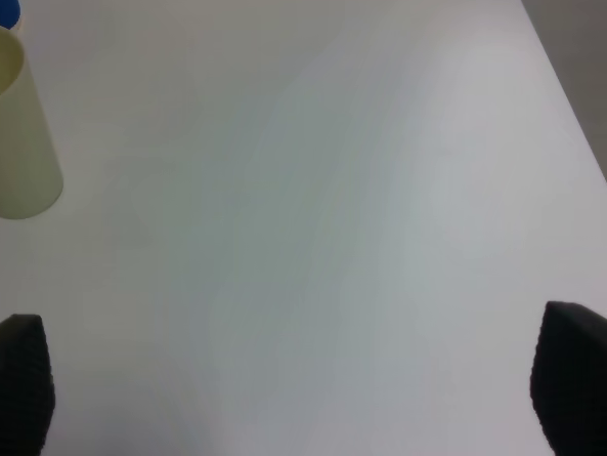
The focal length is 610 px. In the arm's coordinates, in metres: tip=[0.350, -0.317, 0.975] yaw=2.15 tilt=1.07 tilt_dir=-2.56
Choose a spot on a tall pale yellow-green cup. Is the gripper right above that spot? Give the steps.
Tall pale yellow-green cup: at (3, 151)
Going straight down, the gripper lands: below the image
Gap right in the image ≈ -0.154 m
Gap up in the image ≈ 0.190 m
Image right, in the arm's axes = (cos(yaw), sin(yaw)) = (cos(2.15), sin(2.15)) = (-0.547, 0.837)
Image up, in the arm's axes = (-sin(yaw), cos(yaw)) = (-0.837, -0.547)
Move = gap right × image right + gap up × image up = -0.154 × (-0.547, 0.837) + 0.190 × (-0.837, -0.547) = (-0.075, -0.233) m
New position = tip + move = (0.350, -0.317) + (-0.075, -0.233) = (0.275, -0.550) m
Distance to move = √((-0.075)² + (-0.233)²) = 0.245 m
Lined up (within 0.02 m)? 0.245 ≥ 0.02, so no
